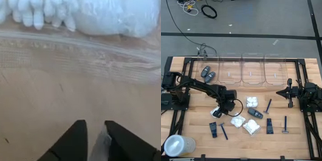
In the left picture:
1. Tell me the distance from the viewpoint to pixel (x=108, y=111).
0.124 metres
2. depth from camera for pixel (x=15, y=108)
0.109 metres
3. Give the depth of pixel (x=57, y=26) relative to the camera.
0.110 metres
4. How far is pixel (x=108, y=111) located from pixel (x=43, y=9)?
0.060 metres
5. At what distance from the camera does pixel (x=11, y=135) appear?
0.107 metres
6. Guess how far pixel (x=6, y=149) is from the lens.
0.106 metres
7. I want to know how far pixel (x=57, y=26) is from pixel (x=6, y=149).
0.061 metres
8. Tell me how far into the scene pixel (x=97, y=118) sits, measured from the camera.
0.122 metres
